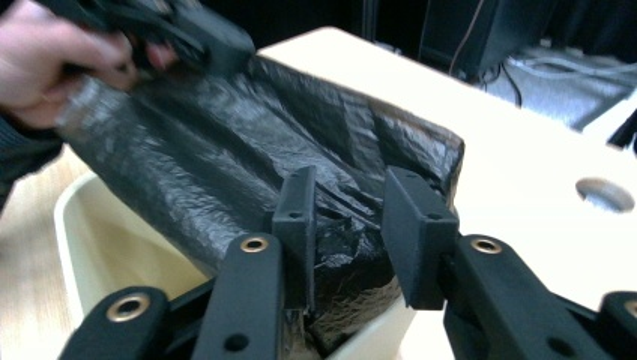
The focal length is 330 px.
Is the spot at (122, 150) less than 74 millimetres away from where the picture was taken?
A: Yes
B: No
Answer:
B
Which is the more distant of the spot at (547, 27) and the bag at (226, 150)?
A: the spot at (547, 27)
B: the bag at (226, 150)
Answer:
A
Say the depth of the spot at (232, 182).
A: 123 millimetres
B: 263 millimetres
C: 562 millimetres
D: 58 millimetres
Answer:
A
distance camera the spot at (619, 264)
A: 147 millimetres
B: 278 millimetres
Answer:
B
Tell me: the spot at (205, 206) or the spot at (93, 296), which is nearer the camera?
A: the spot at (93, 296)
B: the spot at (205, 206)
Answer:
B
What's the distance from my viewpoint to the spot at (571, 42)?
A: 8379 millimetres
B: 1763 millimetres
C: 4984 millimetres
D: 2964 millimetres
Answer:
B
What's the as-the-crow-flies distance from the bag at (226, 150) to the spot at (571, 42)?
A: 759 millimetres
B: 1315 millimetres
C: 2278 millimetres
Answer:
C
